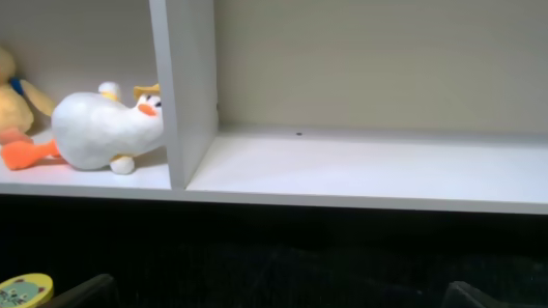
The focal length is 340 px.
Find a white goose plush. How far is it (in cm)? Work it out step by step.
Position in the image: (107, 133)
Edges: (81, 168), (84, 92)
Size in pixels = √((84 - 81)² + (168 - 92)²) = 76 px
True size ≈ 7.4 cm
Depth = focal length · true size / size in pixels = 340 · 7.4 / 76 = 33.1 cm
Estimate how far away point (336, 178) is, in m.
0.34
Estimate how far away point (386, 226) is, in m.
0.43
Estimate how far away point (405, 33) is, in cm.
42.8
